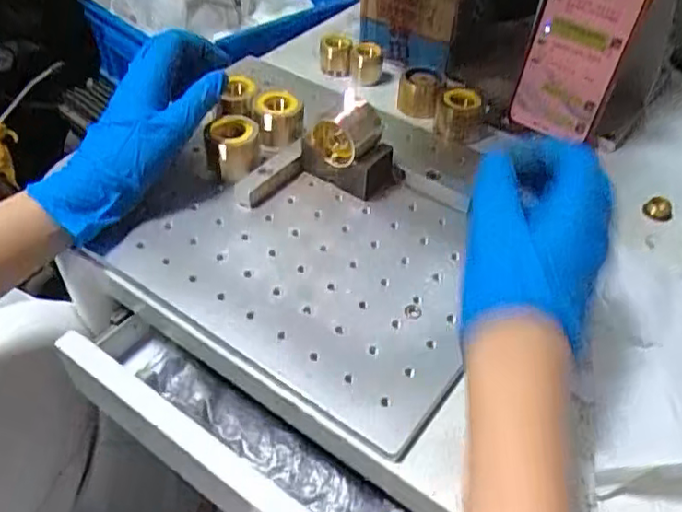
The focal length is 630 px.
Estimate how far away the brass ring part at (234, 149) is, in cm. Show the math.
Opposite edges: (233, 115), (233, 183)
Actual span ≈ 5.1 cm
Span in pixels = 183 - 115 = 68 px
Depth = focal length · actual span / span in pixels = 630 · 5.1 / 68 = 47.2 cm
